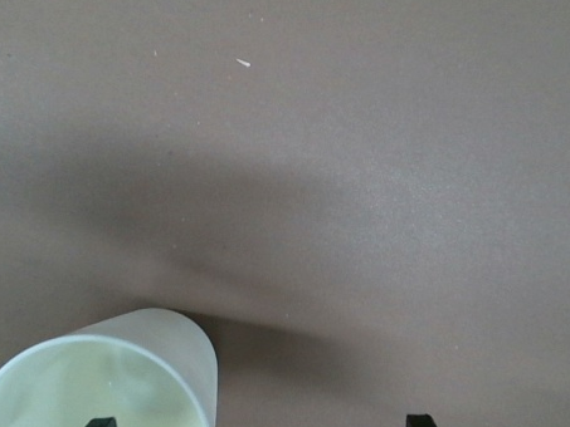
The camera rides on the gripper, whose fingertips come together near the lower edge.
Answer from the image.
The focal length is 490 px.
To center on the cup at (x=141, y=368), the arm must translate left.
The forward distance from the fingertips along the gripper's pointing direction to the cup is 0.061 m.
